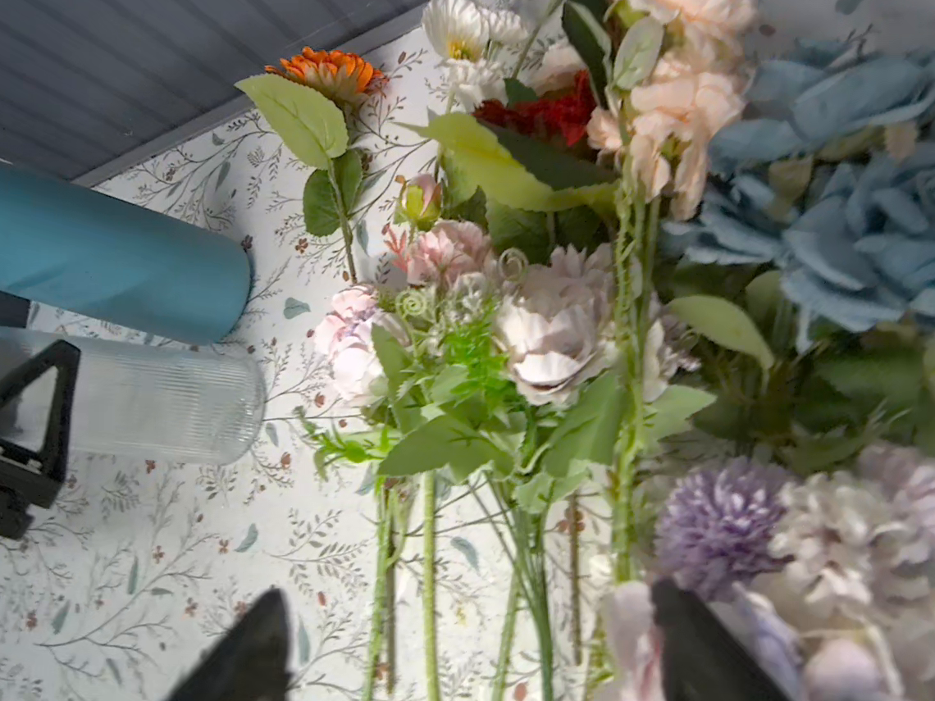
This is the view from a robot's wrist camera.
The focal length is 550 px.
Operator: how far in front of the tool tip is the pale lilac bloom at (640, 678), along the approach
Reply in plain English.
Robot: It's 1.4 in.
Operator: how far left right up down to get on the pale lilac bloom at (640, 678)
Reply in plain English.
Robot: You'd go 1.9 in right and 3.0 in down.
